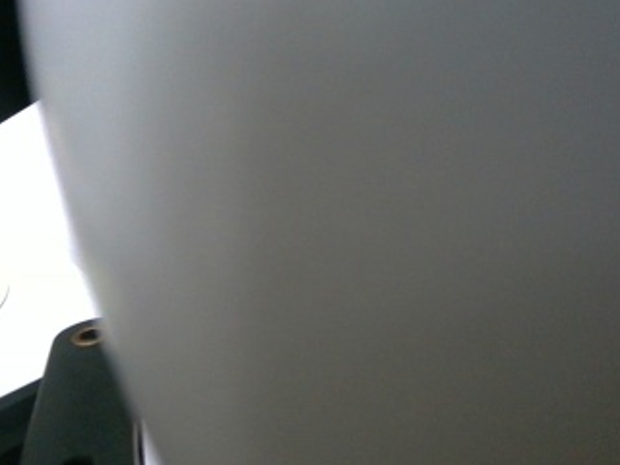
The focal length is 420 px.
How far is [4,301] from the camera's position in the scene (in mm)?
323

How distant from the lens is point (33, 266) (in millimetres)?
344

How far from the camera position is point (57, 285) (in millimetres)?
334

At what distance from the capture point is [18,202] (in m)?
0.388

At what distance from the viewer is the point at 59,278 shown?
0.338m
